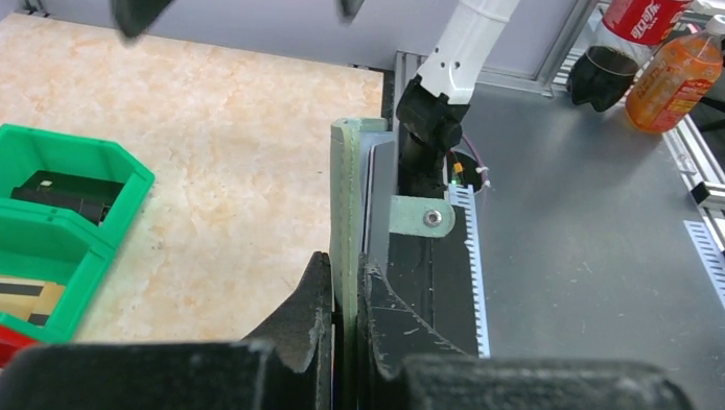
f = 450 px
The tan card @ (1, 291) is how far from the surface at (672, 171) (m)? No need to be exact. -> 0.99 metres
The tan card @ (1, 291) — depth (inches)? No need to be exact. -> 18 inches
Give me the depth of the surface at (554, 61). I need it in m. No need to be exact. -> 0.87 metres
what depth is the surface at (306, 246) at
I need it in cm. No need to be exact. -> 59 centimetres
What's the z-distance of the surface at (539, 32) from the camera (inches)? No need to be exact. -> 33 inches
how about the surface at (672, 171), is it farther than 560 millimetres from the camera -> Yes
